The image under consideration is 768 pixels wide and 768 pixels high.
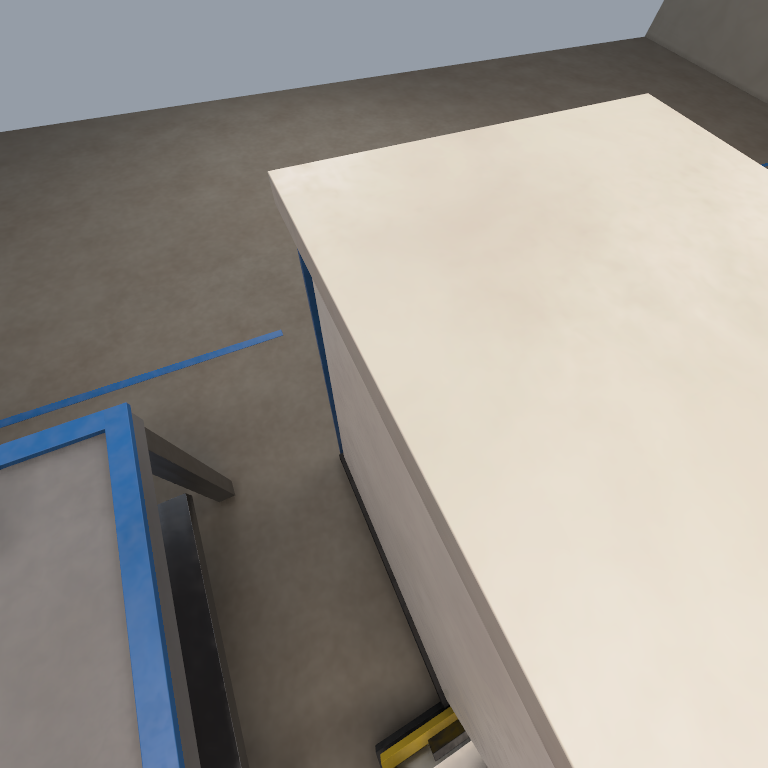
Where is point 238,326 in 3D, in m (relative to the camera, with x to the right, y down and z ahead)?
(-0.929, -0.367, 2.167)

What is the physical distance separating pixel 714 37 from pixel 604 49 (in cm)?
123.7

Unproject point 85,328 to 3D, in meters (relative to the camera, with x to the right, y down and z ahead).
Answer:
(-1.845, -0.343, 2.097)

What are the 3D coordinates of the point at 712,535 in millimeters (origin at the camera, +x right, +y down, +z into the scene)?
(276, 127, 285)

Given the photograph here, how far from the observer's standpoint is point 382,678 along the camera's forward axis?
1.395 metres

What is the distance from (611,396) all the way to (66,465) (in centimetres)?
119.2

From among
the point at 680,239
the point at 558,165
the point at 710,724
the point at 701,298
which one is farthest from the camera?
the point at 558,165

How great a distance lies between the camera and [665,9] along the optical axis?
15.088ft

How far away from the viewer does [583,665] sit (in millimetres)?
239

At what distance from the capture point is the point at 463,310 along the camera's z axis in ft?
1.259

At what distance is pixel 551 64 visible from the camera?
4.277m

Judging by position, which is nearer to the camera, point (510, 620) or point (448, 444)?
point (510, 620)

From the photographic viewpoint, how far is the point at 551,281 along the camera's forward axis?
0.413m

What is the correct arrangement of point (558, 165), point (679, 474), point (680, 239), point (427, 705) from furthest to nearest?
point (427, 705)
point (558, 165)
point (680, 239)
point (679, 474)

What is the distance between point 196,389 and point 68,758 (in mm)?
1553

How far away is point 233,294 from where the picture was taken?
2.285 metres

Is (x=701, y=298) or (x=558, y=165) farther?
(x=558, y=165)

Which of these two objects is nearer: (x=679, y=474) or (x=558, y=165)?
(x=679, y=474)

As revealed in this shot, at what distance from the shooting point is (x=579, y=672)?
237mm

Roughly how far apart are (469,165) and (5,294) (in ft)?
10.065

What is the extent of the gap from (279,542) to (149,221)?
2545 mm

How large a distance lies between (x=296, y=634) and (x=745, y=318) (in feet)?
5.727

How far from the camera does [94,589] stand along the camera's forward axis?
2.479 feet
